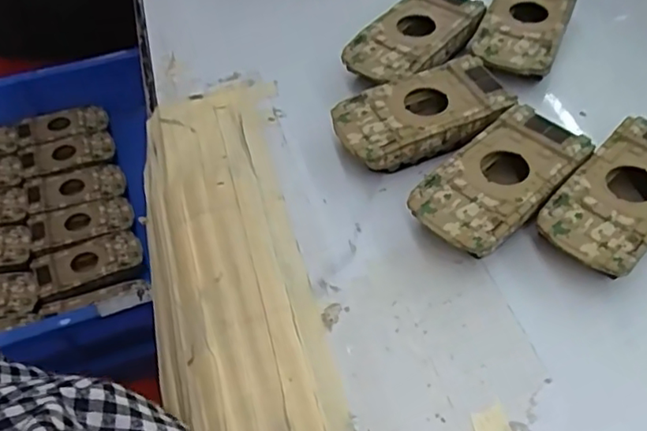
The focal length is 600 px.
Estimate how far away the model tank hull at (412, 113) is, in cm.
33.9
